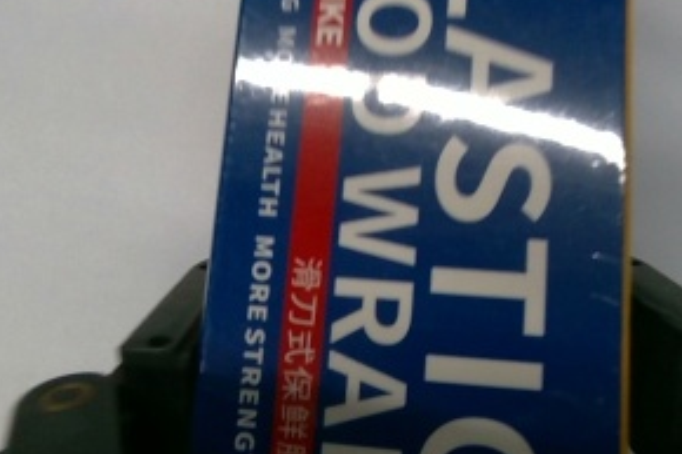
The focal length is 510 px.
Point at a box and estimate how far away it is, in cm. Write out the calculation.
Pixel: (410, 396)
Endpoints: (215, 246), (624, 246)
Apparent size = 624 - 215 = 409 px
Physical size ≈ 4.5 cm
Distance from the camera = focal length · physical size / apparent size = 510 · 4.5 / 409 = 5.6 cm
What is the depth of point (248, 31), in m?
0.061
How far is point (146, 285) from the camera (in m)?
0.125
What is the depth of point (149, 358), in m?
0.061
